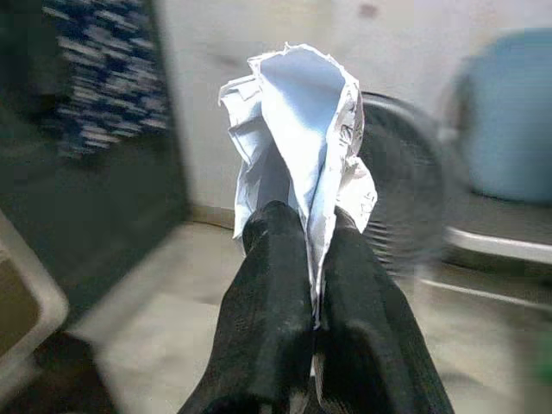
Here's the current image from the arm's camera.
### At what distance from the camera does the point at (69, 151) appear in cm? No need to be exact. Tell me briefly.
92 centimetres.

### Is the point at (479, 25) at a shallower depth than the point at (31, 277)?
No

### Is it the point at (523, 385) or the point at (315, 164) that's farther from the camera? Tell me briefly.
The point at (523, 385) is more distant.

### does the point at (140, 66) sit closer to the lens than the point at (532, 159) does
No

### How long would a straight line from the point at (523, 385) to the point at (31, 277) be in cm? No need to be exact. Tell me briefly.
~105 centimetres

### How far is the point at (532, 159) to the point at (69, 151) in cm? No need to be exact. Tell me briefly.
Estimated: 119 centimetres.

